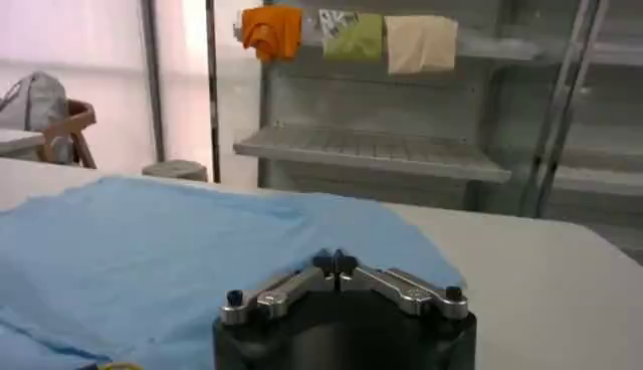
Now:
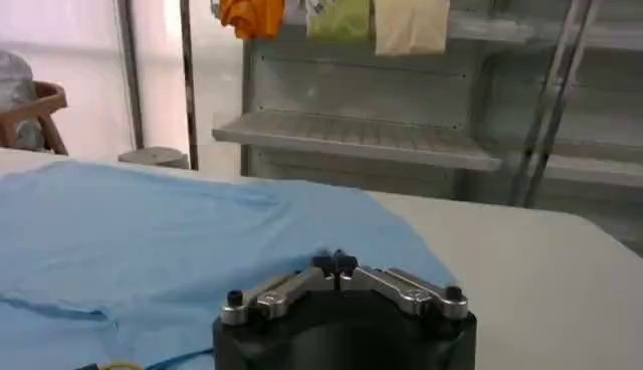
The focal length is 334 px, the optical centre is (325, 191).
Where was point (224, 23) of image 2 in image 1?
[246, 45]
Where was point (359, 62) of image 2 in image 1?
[371, 79]
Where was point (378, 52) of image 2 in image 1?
[391, 71]
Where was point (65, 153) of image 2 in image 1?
[94, 166]
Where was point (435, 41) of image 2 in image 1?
[445, 60]
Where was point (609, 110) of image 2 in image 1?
[618, 121]
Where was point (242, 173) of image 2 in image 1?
[259, 185]
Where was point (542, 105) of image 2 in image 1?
[548, 119]
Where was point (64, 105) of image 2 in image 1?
[94, 121]
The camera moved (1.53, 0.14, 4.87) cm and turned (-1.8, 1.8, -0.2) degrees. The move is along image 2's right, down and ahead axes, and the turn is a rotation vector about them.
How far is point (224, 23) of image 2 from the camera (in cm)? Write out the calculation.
In image 1: (246, 45)
Lens distortion: small
Without the rotation = (246, 45) rotated by (1.8, -1.8, 0.2) degrees = (234, 31)
Disparity in x = 234 - 224 = 10 px
Pixels from centre = 234 - 325 = -91 px
Depth = (focal length * move right - pixels from centre * move ahead) / disparity = (334 * 1.53 - (-91) * 4.87) / 10 = (511.02 - (-443.17)) / 10 = 954.19 / 10 = 95.4 cm
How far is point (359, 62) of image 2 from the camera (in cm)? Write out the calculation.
In image 1: (371, 79)
Lens distortion: small
Without the rotation = (371, 79) rotated by (1.8, -1.8, 0.2) degrees = (361, 68)
Disparity in y = 68 - 62 = 6 px, too small to triangulate
Depth ~ 128.0 cm
